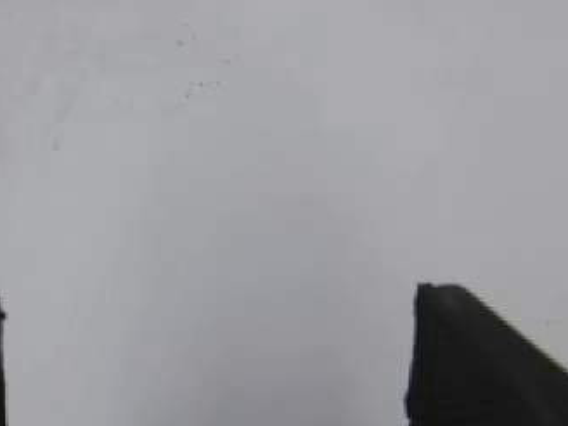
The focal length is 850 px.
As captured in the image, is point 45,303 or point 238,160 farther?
point 238,160

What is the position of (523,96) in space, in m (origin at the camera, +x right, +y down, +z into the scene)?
(0.128, -0.063, 0.467)

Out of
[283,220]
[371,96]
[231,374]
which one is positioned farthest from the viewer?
[371,96]

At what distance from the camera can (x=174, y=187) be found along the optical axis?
41.1cm

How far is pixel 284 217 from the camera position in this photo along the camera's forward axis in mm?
408

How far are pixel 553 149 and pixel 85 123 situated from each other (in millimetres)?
240

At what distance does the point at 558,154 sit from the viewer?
17.58 inches

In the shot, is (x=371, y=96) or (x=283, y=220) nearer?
(x=283, y=220)

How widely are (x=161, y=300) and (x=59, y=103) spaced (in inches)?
4.97

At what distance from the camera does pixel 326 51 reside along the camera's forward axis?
1.544ft

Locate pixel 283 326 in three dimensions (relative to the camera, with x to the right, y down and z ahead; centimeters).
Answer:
(-0.1, 5.0, 37.8)

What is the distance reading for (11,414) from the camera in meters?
0.34

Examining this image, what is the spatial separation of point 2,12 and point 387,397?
29.1cm

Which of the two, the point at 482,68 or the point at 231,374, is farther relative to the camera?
the point at 482,68

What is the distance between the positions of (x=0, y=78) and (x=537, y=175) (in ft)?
0.92

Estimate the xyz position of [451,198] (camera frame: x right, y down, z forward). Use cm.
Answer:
(8.2, -0.7, 42.5)

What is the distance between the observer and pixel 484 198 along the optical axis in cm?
42.7

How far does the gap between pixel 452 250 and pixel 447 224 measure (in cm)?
1.4

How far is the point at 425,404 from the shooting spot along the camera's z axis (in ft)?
0.39

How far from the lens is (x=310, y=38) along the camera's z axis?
0.47 meters

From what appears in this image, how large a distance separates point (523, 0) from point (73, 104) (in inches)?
10.62

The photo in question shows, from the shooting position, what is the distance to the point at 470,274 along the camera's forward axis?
40.2 cm

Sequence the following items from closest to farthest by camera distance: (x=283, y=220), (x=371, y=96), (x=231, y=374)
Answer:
(x=231, y=374) < (x=283, y=220) < (x=371, y=96)
